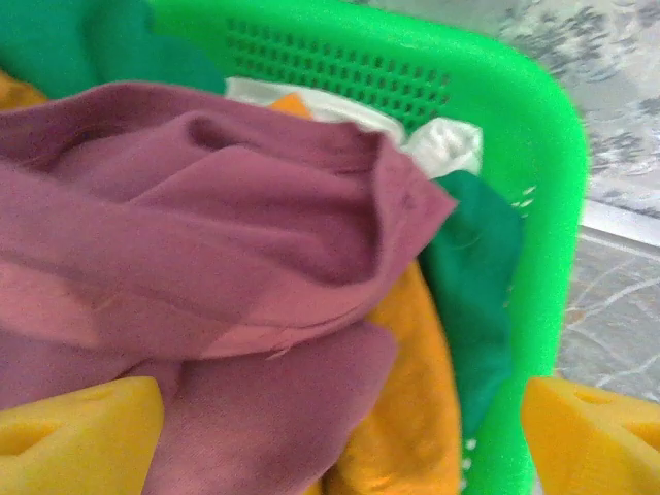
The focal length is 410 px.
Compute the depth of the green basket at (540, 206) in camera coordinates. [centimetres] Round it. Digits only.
17
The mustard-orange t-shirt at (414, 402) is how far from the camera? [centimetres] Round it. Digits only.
14
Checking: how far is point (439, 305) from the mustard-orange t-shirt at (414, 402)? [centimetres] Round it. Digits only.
4
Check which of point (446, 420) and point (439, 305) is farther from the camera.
point (439, 305)
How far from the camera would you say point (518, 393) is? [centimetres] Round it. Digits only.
14
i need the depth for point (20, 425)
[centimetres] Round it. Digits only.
7
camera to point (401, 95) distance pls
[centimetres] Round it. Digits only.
22
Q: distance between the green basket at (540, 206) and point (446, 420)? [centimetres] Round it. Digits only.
10
